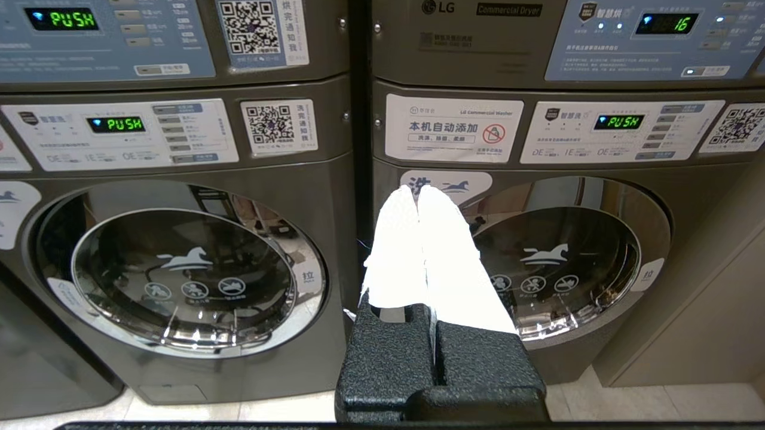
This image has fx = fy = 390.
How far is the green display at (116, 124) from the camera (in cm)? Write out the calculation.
Real span ~ 7.1 cm
Edges: (90, 125), (143, 124)
Span in pixels = sqrt((143 - 90)**2 + (125 - 124)**2) = 53 px
Distance = focal length * real span / span in pixels = 390 * 7.1 / 53 = 52.2 cm
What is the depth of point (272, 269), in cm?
80.8
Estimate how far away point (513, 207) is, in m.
0.686
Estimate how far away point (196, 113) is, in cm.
54.0
